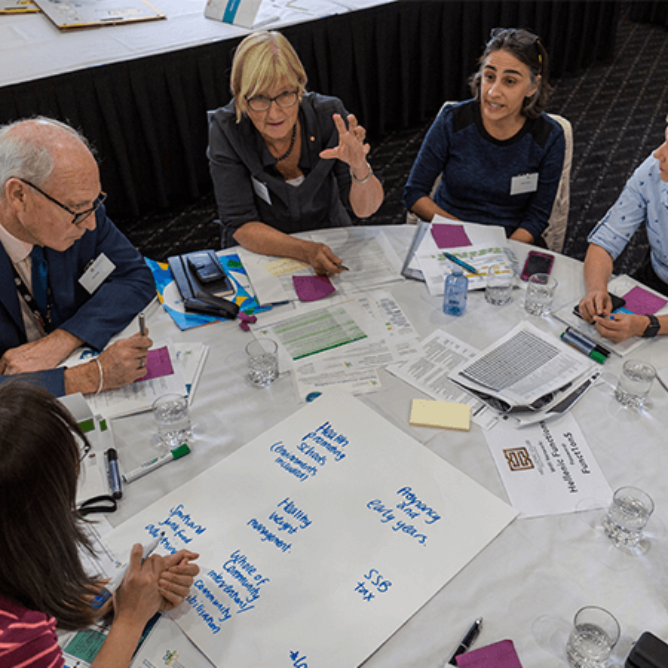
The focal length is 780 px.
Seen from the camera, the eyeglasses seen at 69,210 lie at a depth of 4.3 feet.
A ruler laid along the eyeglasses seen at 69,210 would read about 0.5 feet.
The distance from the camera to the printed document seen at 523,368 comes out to 4.4 feet.
